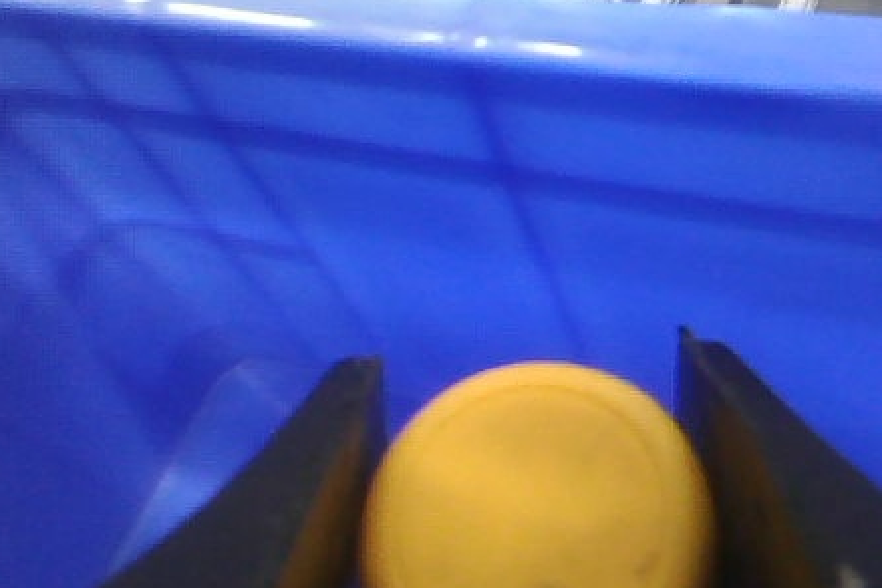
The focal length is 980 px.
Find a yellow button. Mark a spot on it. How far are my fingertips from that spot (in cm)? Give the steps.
Where the fingertips would meet: pixel (537, 424), depth: about 11.7 cm
Yellow button: pixel (539, 515), depth: about 9.4 cm
Forward = object depth - fingertip depth = 9.4 - 11.7 = -2.3 cm
Right of the fingertips: about 0.0 cm
Down from the fingertips: about 0.2 cm
Distance = sqrt(forward^2 + right^2 + down^2) = sqrt((-2.3)^2 + 0.0^2 + 0.2^2) = 2.3 cm
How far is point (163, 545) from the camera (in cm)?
7.7
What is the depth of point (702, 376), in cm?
10.4
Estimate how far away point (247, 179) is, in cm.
21.1
